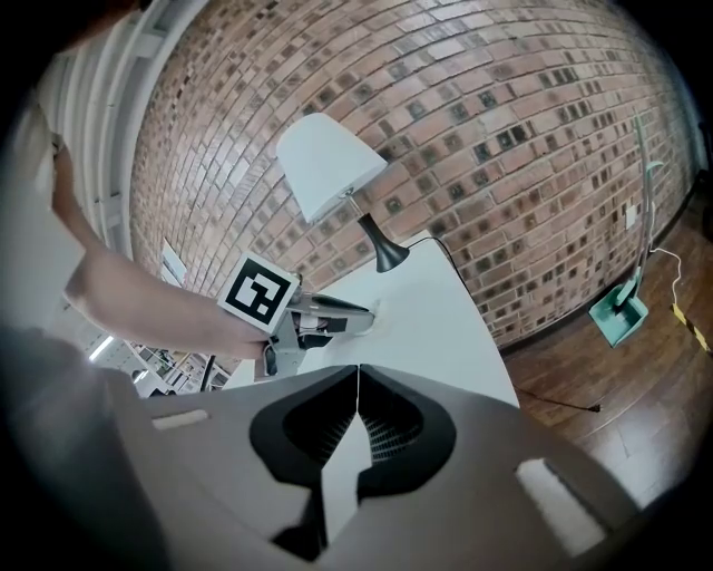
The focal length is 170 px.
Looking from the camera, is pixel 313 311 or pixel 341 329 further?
pixel 341 329

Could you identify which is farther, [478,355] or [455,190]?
[455,190]

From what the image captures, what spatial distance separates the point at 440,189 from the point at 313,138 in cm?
33.9

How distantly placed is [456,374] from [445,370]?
0.011 metres

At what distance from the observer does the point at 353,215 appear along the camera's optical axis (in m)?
0.483

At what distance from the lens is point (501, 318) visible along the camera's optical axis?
0.554m

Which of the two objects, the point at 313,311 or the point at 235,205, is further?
the point at 235,205

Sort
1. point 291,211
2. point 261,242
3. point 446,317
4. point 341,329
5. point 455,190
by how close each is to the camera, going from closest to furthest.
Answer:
1. point 446,317
2. point 341,329
3. point 455,190
4. point 291,211
5. point 261,242

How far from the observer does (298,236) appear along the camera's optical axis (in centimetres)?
55.4

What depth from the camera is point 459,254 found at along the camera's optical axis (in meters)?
0.474

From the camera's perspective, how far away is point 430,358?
0.155 m

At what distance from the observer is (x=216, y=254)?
2.231 feet

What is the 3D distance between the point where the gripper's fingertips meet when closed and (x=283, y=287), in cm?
9.8

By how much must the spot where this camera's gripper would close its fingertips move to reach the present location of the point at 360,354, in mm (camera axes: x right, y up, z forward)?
(9, -47, 121)

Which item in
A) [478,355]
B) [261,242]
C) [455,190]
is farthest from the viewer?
[261,242]

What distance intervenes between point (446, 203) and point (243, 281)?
1.621 feet

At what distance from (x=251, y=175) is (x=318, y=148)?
391 mm

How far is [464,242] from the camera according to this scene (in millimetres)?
452

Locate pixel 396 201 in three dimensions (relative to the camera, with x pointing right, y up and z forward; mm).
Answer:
(103, 230, 438)

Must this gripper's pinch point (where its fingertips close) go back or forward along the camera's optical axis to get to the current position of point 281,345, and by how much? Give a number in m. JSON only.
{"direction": "forward", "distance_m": 0.059}

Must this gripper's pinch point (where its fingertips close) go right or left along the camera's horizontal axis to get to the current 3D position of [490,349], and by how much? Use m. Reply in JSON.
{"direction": "right", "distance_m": 0.122}

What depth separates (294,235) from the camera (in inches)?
21.84

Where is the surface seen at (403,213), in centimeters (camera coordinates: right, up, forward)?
(12.8, 20.0, 45.1)

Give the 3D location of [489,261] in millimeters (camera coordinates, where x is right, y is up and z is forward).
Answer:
(420, 71, 460)

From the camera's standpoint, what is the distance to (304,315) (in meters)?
0.183

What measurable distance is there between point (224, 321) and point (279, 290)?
70 millimetres

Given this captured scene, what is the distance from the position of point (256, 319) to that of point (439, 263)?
283mm
